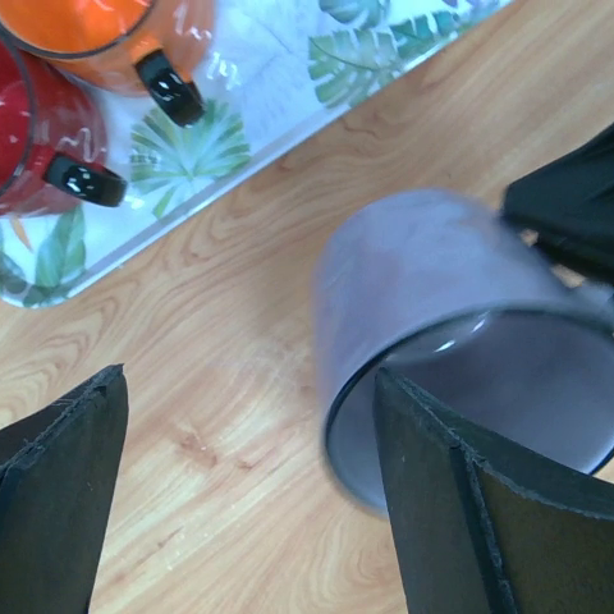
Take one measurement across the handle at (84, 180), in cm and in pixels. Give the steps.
Physical span ~ 3.4 cm
Opposite edges: (47, 168), (123, 194)
Span in pixels = sqrt((123 - 47)**2 + (194 - 168)**2) = 80 px
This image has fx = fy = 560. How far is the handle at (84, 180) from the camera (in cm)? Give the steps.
Distance from the camera = focal length * physical span / span in pixels = 560 * 3.4 / 80 = 23.8 cm
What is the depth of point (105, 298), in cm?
33.3
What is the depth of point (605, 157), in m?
0.162
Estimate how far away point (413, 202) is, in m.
0.192
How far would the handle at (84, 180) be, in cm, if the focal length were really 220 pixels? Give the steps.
Distance from the camera = focal length * physical span / span in pixels = 220 * 3.4 / 80 = 9.3 cm
